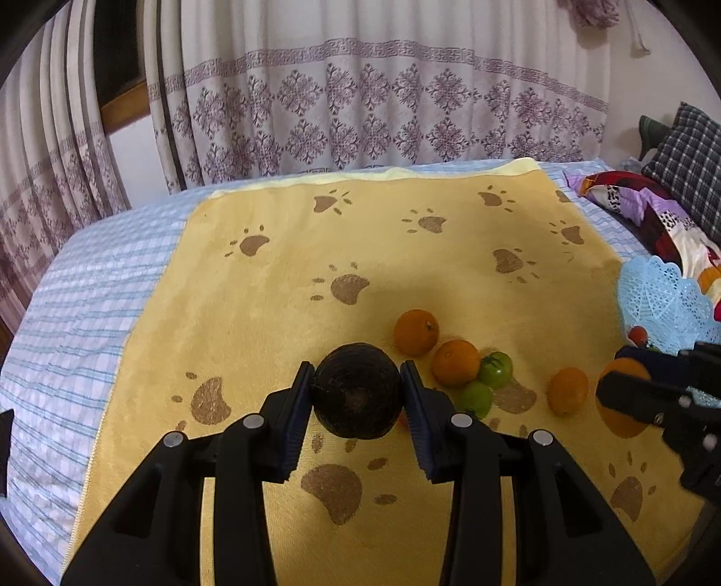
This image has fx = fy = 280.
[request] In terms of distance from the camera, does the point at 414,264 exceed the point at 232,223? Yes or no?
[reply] no
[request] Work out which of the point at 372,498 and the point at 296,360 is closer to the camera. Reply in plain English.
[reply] The point at 372,498 is closest.
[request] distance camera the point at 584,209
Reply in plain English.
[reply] Depth: 38.9 cm.
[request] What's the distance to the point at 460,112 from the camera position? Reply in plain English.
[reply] 62.1 cm.
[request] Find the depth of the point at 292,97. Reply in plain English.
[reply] About 61.0 cm.
